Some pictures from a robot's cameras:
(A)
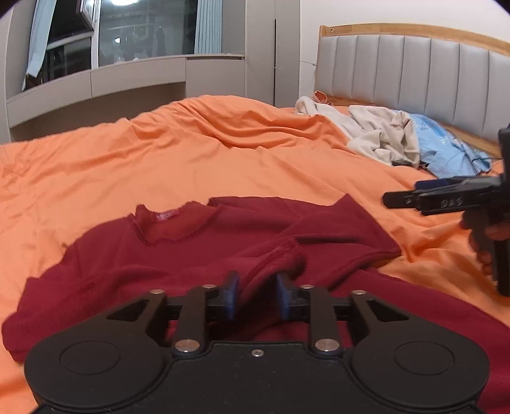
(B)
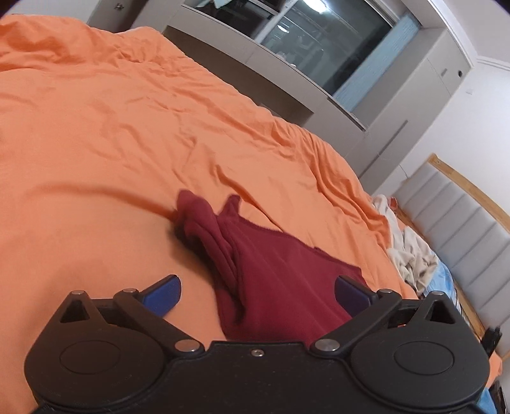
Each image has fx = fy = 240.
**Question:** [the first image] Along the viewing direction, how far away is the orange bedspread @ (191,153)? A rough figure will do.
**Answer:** around 62 cm

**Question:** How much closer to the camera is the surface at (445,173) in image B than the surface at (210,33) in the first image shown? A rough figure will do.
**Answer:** 32 cm

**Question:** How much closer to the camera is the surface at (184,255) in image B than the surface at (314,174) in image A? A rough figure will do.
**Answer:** 29 cm

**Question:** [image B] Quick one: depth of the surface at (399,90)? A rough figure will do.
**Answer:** around 161 cm

